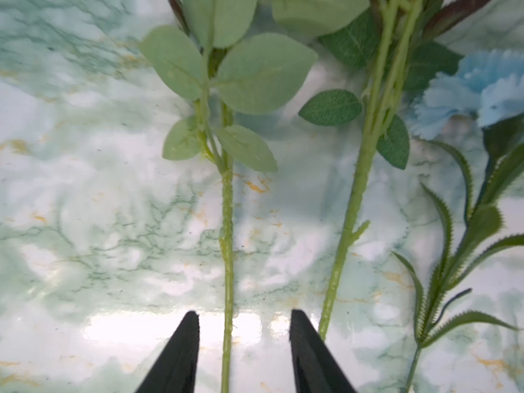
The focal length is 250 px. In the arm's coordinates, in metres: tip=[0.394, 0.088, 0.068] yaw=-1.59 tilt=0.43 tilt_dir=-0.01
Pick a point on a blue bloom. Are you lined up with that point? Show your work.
Blue bloom: at (504, 92)
Where the gripper would land: (239, 267)
Error right in the picture ≈ 0.107 m
Error up in the picture ≈ 0.085 m
Picture right, in the arm's axes = (cos(yaw), sin(yaw)) = (cos(-1.59), sin(-1.59)) = (-0.019, -1.000)
Picture up, in the arm's axes = (-sin(yaw), cos(yaw)) = (1.000, -0.019)
Move = error right * picture right + error up * picture up = 0.107 * (-0.019, -1.000) + 0.085 * (1.000, -0.019) = (0.083, -0.109) m
New position = tip + move = (0.394, 0.088) + (0.083, -0.109) = (0.477, -0.021) m
Distance to move = sqrt(0.083^2 + (-0.109)^2) = 0.137 m
Lined up (within 0.02 m)? 0.137 >= 0.02, so no
